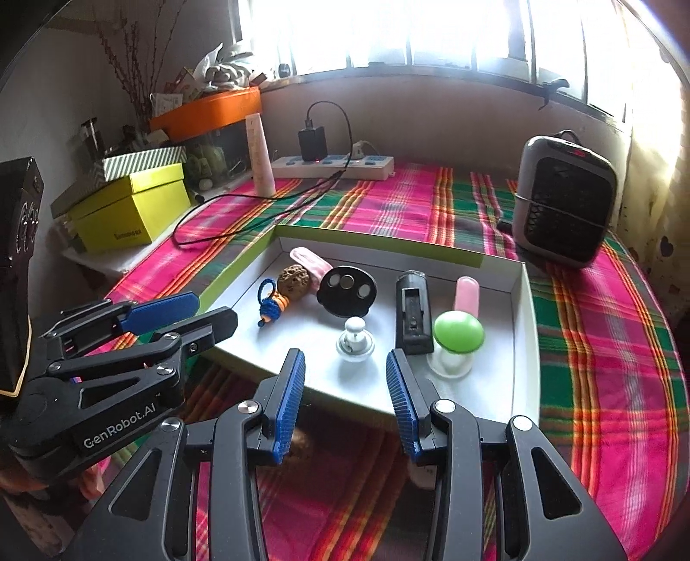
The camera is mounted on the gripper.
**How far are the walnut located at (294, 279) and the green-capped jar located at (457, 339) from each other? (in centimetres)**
13.4

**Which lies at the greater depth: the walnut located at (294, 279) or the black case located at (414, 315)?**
walnut

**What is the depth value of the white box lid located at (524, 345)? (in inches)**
5.8

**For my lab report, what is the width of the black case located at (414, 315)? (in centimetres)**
2.5

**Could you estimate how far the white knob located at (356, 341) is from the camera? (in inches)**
6.5

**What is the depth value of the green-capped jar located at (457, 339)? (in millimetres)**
145

